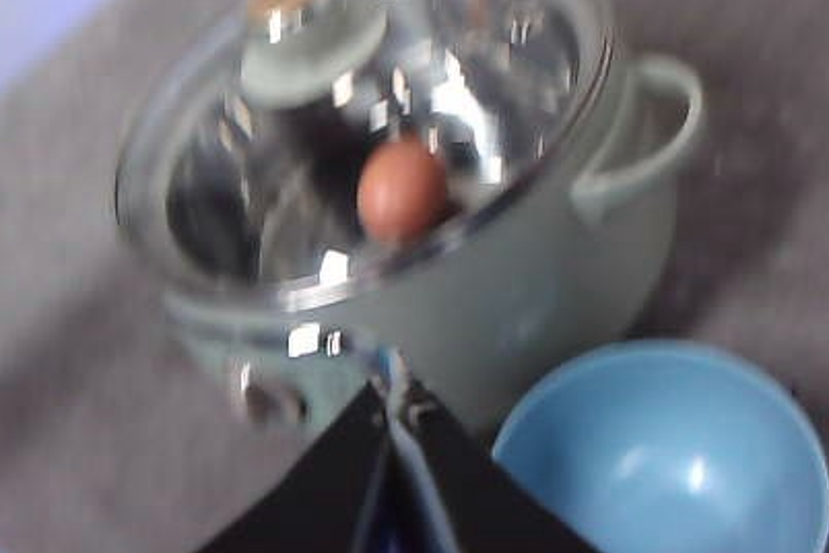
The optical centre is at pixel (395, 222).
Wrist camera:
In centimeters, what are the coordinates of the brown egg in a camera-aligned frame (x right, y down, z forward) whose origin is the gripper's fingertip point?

(0.5, -4.5, 30.5)

